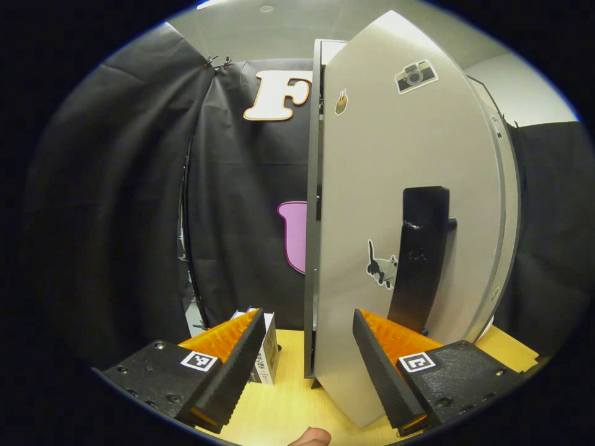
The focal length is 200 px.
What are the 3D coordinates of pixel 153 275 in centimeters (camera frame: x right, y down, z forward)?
(-47.6, 19.2, 50.2)

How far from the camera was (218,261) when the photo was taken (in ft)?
2.15

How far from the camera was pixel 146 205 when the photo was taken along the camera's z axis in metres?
0.48

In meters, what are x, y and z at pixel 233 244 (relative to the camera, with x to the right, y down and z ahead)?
(-0.229, 0.088, 0.676)

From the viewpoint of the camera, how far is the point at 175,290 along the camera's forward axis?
0.56m

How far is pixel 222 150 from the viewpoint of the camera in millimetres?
636

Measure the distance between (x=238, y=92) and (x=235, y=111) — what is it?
10.9 cm

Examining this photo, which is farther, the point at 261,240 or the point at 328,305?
the point at 261,240

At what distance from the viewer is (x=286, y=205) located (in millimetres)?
663

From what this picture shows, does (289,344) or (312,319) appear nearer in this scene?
(312,319)

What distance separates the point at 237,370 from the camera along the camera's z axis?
0.218ft

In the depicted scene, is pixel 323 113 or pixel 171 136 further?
pixel 171 136

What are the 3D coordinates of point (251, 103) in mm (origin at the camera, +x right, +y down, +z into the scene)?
(-182, -508, 606)

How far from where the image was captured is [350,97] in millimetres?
200

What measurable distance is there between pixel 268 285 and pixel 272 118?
26.98 inches

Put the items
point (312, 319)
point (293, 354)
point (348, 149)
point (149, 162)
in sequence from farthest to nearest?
1. point (293, 354)
2. point (149, 162)
3. point (312, 319)
4. point (348, 149)

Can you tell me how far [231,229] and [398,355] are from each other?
66.7 centimetres

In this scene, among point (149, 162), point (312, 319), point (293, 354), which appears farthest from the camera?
point (293, 354)

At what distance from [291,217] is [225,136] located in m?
0.42

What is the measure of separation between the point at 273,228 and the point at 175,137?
50.6cm

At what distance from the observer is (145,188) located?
0.47 metres

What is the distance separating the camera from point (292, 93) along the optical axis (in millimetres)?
591

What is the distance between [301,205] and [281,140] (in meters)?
0.27
